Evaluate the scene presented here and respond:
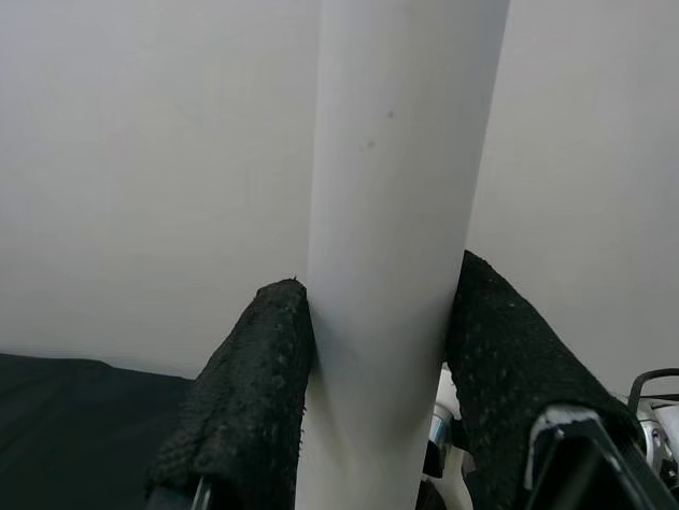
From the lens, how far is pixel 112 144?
0.428 meters

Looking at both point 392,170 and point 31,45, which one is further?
point 31,45

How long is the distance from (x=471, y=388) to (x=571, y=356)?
16 mm

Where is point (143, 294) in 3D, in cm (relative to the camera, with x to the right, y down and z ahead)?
(-22.2, 4.5, 50.0)

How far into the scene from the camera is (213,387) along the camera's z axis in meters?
0.061

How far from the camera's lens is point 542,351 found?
0.062 m

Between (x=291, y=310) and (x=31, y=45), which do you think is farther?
(x=31, y=45)

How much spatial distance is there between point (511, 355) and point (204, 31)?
39.0 centimetres

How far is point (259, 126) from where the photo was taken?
1.323ft

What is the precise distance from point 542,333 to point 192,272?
461mm

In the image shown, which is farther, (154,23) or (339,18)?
(154,23)

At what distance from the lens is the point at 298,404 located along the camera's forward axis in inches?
2.72

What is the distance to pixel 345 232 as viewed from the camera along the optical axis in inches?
2.89

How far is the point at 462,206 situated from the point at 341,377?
0.039 metres

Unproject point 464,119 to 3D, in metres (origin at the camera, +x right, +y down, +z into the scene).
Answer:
(0.019, -0.021, 0.068)

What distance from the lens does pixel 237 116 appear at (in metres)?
0.402

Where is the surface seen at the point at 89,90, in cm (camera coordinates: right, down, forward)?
(-23.1, -15.2, 40.6)

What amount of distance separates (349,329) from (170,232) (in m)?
0.429

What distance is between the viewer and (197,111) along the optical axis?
15.92 inches

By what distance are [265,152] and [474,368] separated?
374 millimetres

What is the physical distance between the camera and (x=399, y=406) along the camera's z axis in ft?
0.285
